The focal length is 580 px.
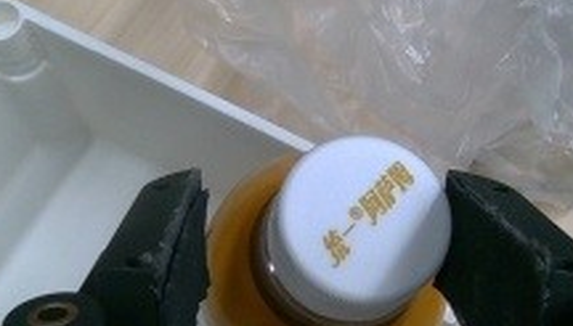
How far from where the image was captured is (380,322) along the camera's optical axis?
9.4cm

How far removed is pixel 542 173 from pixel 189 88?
0.131 meters

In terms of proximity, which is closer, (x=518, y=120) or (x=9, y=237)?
(x=518, y=120)

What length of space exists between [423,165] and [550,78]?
0.118 m

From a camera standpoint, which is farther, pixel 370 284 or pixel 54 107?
pixel 54 107

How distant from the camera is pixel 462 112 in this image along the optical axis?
0.204 metres

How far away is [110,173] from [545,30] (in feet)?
0.619

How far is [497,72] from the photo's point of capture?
0.192m

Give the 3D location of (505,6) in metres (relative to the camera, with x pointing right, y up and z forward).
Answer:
(0.072, 0.052, 0.193)

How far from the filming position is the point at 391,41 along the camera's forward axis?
0.209 metres

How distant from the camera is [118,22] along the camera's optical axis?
30.0 centimetres

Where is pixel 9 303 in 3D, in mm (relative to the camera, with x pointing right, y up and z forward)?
(-119, -60, 241)

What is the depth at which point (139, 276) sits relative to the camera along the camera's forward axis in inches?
2.75

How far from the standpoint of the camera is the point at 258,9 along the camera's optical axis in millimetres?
222

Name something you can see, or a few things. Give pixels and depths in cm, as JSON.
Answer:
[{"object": "white cap", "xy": [356, 221], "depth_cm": 8.3}, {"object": "bag", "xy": [531, 9], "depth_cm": 18.5}]

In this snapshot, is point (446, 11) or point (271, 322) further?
point (446, 11)

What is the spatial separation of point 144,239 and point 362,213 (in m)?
0.031

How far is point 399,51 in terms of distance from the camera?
0.683 ft
